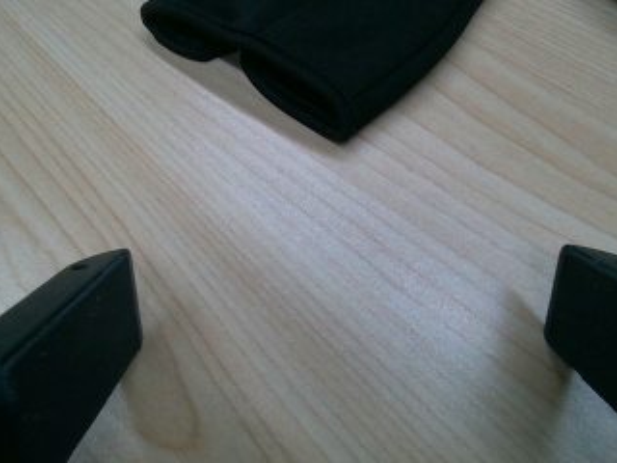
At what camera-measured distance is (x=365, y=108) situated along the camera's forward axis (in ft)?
0.386

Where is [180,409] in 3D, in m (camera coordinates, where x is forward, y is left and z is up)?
(0.089, 0.028, -0.038)

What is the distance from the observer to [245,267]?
104mm

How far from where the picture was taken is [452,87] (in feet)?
0.435

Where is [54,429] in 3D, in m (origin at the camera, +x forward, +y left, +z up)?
(0.059, 0.036, -0.028)

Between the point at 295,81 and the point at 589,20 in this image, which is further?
the point at 589,20

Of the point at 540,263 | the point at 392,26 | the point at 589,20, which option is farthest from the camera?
the point at 589,20

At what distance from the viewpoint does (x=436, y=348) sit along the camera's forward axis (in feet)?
0.316

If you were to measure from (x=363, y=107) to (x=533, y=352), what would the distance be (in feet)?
0.246

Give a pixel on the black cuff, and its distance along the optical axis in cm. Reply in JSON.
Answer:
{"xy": [321, 49], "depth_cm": 11.9}

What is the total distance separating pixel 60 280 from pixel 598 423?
11.1 cm

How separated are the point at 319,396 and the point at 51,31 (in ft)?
0.484

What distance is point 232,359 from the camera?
0.310 feet

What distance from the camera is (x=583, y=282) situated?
0.075m

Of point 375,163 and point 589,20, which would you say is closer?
point 375,163

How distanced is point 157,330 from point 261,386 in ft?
0.090

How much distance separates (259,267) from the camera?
0.343 ft

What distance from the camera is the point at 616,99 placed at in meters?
0.131
